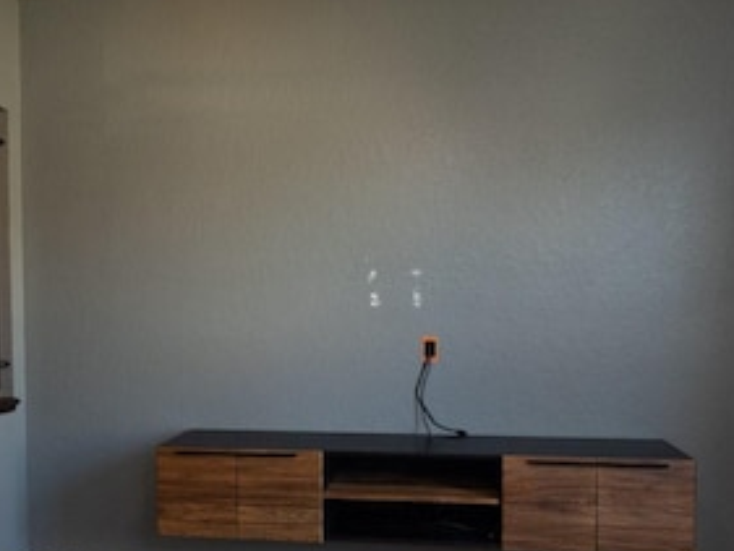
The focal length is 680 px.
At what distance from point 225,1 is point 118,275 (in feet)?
4.48

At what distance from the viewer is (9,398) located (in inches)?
123

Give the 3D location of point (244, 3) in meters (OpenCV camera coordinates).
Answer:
(-0.58, -1.22, 3.24)

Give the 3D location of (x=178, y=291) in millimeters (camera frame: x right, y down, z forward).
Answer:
(-901, 87, 3186)

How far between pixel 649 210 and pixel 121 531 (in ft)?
9.22

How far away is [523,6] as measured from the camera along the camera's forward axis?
309cm

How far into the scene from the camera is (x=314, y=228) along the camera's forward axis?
314 cm

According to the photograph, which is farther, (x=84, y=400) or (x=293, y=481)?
(x=84, y=400)

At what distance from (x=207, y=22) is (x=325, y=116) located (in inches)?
28.2

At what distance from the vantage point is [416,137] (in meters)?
3.11

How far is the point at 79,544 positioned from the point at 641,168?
10.2 feet

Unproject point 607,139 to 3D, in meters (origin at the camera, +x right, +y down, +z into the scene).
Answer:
(1.00, -0.55, 3.02)

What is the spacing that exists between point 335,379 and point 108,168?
58.4 inches

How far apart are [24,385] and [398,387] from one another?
1.83 m

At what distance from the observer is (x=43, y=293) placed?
324 centimetres

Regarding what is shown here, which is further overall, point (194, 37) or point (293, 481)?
point (194, 37)

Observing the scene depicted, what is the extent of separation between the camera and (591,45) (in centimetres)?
306

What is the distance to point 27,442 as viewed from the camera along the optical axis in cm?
320

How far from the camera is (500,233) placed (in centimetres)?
304

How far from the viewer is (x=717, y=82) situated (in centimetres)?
299
